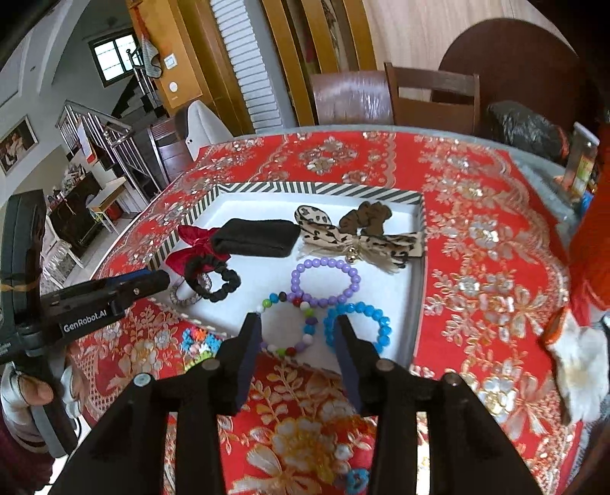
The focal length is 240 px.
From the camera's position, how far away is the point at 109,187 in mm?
2123

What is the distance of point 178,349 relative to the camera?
0.228m

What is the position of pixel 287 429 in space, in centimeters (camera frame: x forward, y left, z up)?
(15.6, 0.6, -13.9)

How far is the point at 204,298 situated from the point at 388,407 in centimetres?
24.3

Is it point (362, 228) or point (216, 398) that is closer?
point (216, 398)

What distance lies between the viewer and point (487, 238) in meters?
0.223

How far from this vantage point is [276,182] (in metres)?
0.331

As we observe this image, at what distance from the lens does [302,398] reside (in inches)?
6.78

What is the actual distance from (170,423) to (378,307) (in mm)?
241

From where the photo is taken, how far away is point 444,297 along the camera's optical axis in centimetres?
19.7

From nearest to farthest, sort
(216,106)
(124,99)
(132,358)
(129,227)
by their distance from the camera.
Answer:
(132,358) → (129,227) → (216,106) → (124,99)

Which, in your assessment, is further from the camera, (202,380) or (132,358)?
(132,358)

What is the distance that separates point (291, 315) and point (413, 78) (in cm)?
92.9

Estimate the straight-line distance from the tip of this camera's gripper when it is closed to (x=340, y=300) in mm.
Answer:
100

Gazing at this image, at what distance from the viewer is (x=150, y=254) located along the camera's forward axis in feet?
1.196

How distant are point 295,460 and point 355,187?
305 mm

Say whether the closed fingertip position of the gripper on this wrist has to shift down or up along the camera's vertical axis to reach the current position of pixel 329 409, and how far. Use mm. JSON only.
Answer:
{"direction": "down", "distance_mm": 85}

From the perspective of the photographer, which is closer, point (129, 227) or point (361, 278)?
point (361, 278)

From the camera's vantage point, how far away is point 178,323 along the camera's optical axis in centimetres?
25.2

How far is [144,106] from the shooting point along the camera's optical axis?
2.478 meters

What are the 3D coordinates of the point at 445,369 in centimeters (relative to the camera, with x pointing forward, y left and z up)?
(15.4, -12.9, -9.4)

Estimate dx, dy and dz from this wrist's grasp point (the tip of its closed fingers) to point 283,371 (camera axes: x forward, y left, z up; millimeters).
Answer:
(63, 11, -62)

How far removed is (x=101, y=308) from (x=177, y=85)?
1401mm

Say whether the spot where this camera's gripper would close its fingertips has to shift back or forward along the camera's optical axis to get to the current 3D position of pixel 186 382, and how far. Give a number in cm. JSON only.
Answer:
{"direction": "back", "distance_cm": 6.6}

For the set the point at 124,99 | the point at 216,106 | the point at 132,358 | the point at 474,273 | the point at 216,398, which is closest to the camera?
the point at 216,398

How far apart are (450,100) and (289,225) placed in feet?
3.203

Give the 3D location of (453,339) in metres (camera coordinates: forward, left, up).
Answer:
(0.168, -0.145, -0.072)
